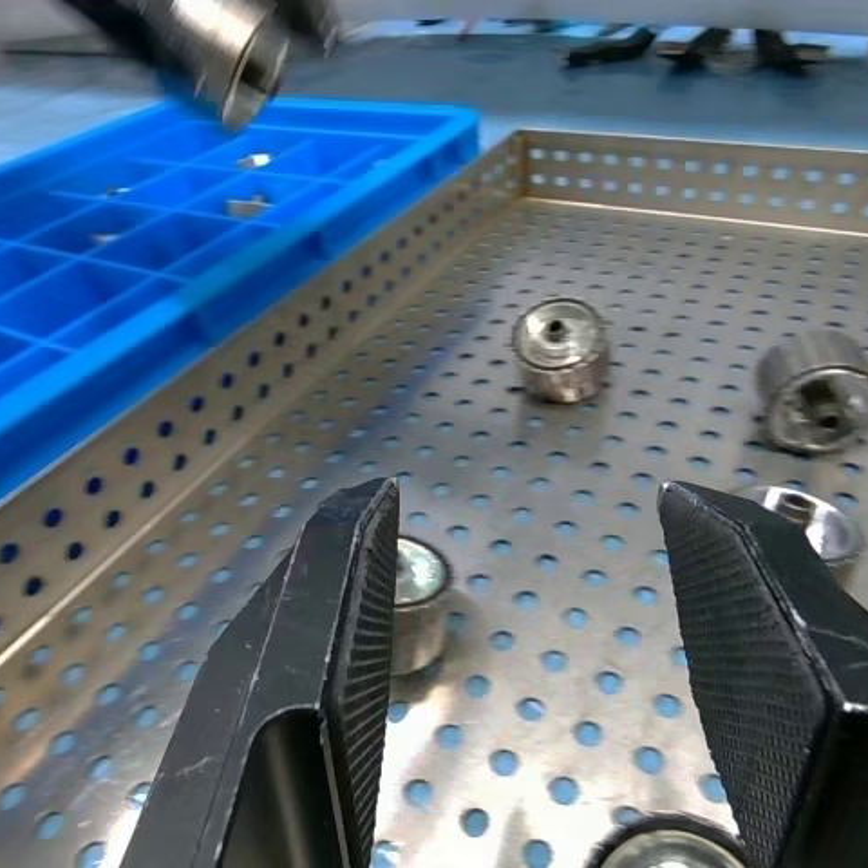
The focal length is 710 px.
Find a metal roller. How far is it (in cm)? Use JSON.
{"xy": [818, 384], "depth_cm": 22.2}
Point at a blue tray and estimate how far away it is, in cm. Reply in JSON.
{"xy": [49, 284], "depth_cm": 30.9}
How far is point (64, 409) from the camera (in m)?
0.206
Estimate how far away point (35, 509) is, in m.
0.200
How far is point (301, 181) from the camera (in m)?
0.385
